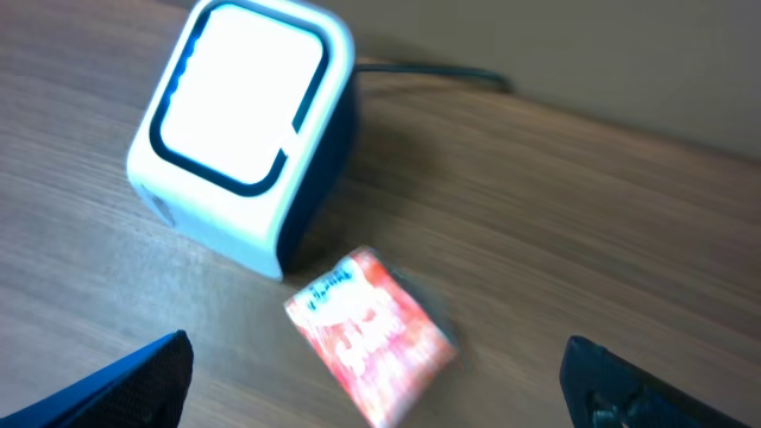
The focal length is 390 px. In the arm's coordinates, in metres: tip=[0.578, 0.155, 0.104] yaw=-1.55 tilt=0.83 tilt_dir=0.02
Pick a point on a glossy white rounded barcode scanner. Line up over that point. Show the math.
Glossy white rounded barcode scanner: at (245, 131)
Going straight down, the gripper lands at: (376, 366)
Offset right in the image ≈ -0.059 m
Offset up in the image ≈ 0.096 m
Image right, in the arm's axes = (cos(yaw), sin(yaw)) = (cos(-1.55), sin(-1.55)) = (0.021, -1.000)
Image up, in the arm's axes = (-sin(yaw), cos(yaw)) = (1.000, 0.021)
Move = offset right × image right + offset up × image up = -0.059 × (0.021, -1.000) + 0.096 × (1.000, 0.021) = (0.095, 0.061) m
Goal = tip + move = (0.578, 0.155) + (0.095, 0.061) = (0.673, 0.216) m
Distance to move = √(0.095² + 0.061²) = 0.113 m
Lined up before the move (within 0.02 m)? 0.113 ≥ 0.02, so no
